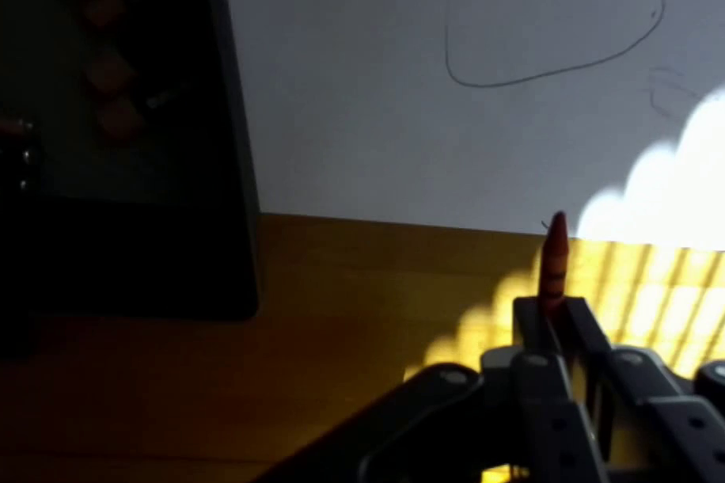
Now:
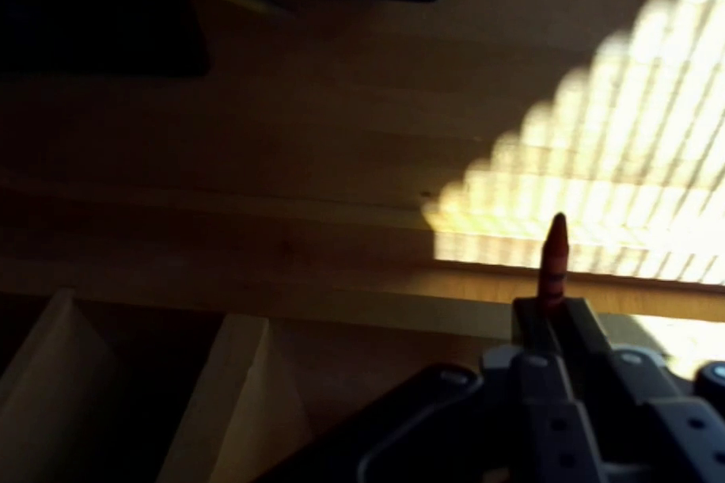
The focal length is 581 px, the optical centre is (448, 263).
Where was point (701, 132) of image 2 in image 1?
hidden
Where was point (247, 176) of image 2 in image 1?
[95, 441]
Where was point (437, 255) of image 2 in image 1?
out of view
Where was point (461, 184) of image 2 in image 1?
hidden
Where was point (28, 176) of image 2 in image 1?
out of view
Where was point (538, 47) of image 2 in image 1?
[395, 320]
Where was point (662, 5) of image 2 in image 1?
[516, 283]
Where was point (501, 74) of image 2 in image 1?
[360, 344]
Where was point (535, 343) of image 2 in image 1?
on the gripper
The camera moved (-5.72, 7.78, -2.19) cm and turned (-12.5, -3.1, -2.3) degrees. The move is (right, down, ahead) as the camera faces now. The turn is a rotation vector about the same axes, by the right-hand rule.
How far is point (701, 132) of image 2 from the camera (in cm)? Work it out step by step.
Match in image 1: hidden, so can't triangulate
Depth by eye ~ 33.3 cm
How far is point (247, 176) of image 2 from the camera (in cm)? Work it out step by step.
Match in image 1: (95, 441)
Lens distortion: small
Corrected for the turn = (95, 441) rotated by (12.5, 3.1, 2.3) degrees = (145, 293)
Parallax in y = 293 - 176 = 117 px
Pixels from centre = 293 - 263 = 30 px
Depth = (focal length * move down - pixels from centre * move ahead) / parallax = (581 * 7.78 - 30 * (-2.19)) / 117 = (4520.18 - (-65.7)) / 117 = 4585.88 / 117 = 39.2 cm
